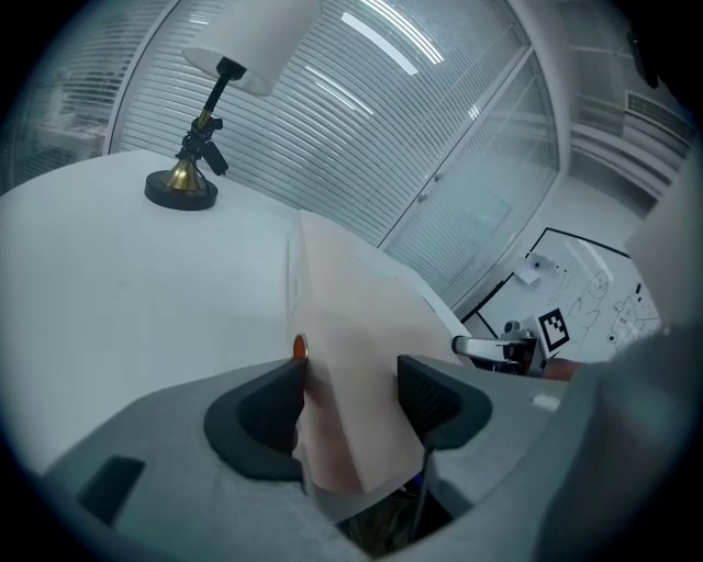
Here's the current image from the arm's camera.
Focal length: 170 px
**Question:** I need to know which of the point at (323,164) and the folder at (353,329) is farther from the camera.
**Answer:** point at (323,164)

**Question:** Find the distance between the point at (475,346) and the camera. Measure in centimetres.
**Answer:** 17.3

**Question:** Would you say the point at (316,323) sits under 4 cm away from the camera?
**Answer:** no

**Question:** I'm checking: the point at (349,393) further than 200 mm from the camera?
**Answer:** no

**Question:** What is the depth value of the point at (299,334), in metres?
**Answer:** 0.103

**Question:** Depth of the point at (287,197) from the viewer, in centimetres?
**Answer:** 47.1

